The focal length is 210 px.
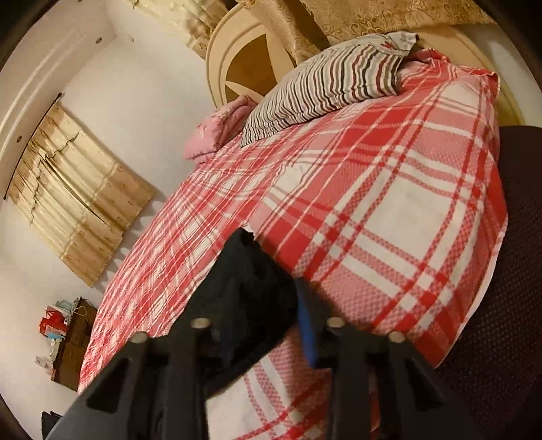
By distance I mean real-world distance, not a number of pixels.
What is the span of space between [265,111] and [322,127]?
1.126ft

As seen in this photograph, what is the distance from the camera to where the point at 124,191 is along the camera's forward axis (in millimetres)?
1892

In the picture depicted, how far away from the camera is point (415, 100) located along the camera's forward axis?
14.8 centimetres

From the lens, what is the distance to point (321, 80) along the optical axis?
322mm

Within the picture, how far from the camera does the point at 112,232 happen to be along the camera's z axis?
188.6cm

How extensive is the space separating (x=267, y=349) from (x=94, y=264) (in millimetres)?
2750

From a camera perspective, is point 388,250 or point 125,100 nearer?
point 388,250

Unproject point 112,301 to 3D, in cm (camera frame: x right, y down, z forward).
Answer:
(-80.6, 37.2, 84.2)

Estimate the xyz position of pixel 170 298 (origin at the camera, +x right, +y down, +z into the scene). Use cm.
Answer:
(-18.1, 12.9, 36.0)

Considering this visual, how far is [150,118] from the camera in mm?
1813

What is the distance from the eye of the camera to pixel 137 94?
64.54 inches

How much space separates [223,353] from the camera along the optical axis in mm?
68

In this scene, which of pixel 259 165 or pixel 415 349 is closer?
pixel 415 349

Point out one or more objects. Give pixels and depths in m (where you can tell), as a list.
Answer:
- striped pillow (325, 85): 0.313 m
- dark chair seat (501, 305)
- pants (251, 278)

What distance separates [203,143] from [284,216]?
3.456 ft

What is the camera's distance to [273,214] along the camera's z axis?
22.2 cm

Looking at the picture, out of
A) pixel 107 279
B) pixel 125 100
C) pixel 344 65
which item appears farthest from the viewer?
pixel 107 279

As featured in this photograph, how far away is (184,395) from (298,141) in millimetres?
384
